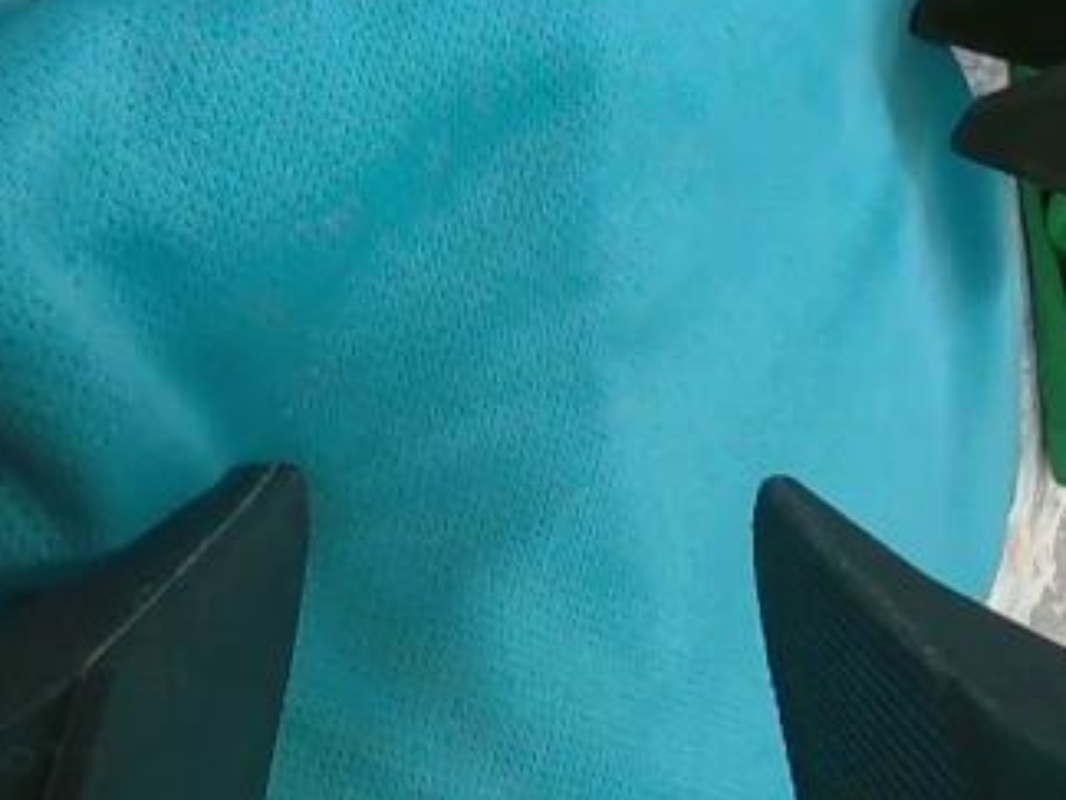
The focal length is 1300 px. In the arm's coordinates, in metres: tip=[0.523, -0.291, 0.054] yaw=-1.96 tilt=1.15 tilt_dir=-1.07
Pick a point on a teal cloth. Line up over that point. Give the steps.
Teal cloth: pixel (202, 83)
Spot straight below the gripper: (423, 482)
Gap right in the image: about -0.036 m
Gap up in the image: about 0.045 m
Image right, in the arm's axes = (cos(yaw), sin(yaw)) = (cos(-1.96), sin(-1.96)) = (-0.379, -0.925)
Image up, in the arm's axes = (-sin(yaw), cos(yaw)) = (0.925, -0.379)
Move = gap right * image right + gap up * image up = -0.036 * (-0.379, -0.925) + 0.045 * (0.925, -0.379) = (0.055, 0.016) m
Target = tip + move = (0.523, -0.291) + (0.055, 0.016) = (0.578, -0.275) m
Distance to move = sqrt(0.055^2 + 0.016^2) = 0.057 m
Lined up already (within 0.02 m)? 0.057 >= 0.02, so no
